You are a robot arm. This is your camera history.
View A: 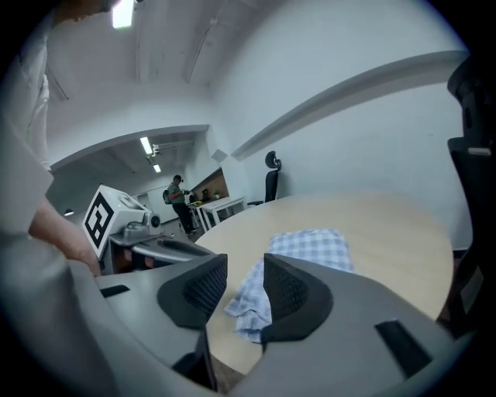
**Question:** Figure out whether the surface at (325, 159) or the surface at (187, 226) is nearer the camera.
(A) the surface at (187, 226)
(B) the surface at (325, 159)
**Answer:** (B)

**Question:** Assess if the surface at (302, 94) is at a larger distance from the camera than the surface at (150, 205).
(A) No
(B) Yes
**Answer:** (A)

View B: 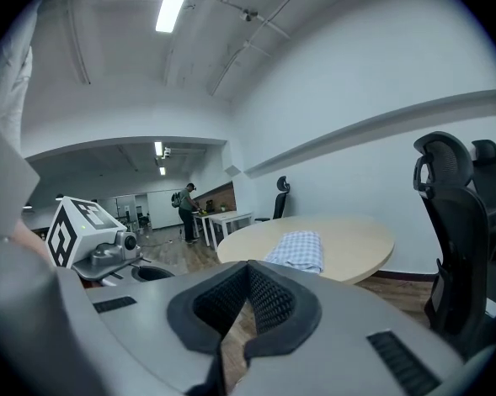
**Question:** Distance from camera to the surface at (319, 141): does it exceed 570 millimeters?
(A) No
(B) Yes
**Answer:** (B)

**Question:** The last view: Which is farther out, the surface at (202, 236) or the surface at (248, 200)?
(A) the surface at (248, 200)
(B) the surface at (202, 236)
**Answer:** (B)

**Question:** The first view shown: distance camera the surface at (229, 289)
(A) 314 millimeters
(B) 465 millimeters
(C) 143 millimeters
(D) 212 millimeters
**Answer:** (D)

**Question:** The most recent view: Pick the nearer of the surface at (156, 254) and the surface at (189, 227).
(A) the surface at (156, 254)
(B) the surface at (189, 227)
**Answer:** (A)

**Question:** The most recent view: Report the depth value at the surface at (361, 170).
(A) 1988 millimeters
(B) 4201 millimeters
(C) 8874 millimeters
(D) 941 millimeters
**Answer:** (D)

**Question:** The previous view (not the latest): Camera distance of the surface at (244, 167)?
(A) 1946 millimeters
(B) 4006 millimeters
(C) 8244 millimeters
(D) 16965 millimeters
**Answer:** (A)

